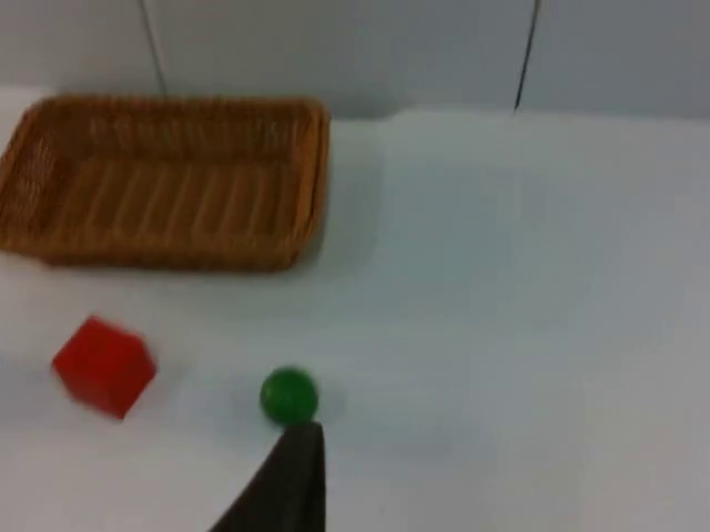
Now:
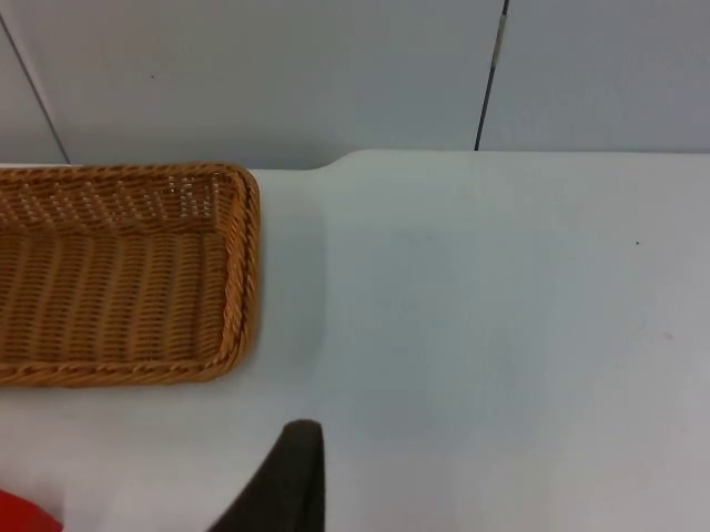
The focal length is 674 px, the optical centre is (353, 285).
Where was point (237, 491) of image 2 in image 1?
[301, 347]
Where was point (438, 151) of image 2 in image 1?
[484, 111]
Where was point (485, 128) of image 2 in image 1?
[525, 89]
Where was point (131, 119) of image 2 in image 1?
[227, 76]
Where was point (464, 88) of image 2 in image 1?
[507, 50]
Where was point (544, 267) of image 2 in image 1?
[570, 200]
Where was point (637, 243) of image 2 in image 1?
[655, 185]
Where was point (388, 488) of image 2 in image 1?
[425, 352]
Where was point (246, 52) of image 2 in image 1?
[326, 15]
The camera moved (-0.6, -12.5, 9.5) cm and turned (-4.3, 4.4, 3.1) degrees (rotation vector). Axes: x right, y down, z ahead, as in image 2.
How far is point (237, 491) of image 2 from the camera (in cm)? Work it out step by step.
Match in image 1: (301, 347)
Lens distortion: small
Without the rotation = (301, 347) rotated by (4.3, -4.4, -3.1) degrees = (251, 301)
Parallax in y = 301 - 491 = -190 px
Pixels from centre = 301 - 285 = 16 px
Depth = (focal length · move down - pixels from centre · move ahead) / parallax = (674 · (-12.5) - 16 · 9.5) / (-190) = (-8425 - 152) / (-190) = -8577 / (-190) = 45.1 cm
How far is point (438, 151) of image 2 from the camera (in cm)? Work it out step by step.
Match in image 1: (484, 111)
Lens distortion: small
Without the rotation = (484, 111) rotated by (4.3, -4.4, -3.1) degrees = (422, 53)
Parallax in y = 53 - 151 = -98 px
Pixels from centre = 53 - 285 = -232 px
Depth = (focal length · move down - pixels from centre · move ahead) / parallax = (674 · (-12.5) - (-232) · 9.5) / (-98) = (-8425 - (-2204)) / (-98) = -6221 / (-98) = 63.5 cm
